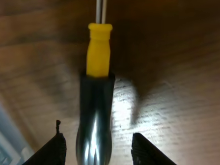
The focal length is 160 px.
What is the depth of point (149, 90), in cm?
9.0
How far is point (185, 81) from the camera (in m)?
0.085
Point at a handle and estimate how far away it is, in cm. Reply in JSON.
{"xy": [97, 155], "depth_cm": 8.6}
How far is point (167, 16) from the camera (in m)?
0.072
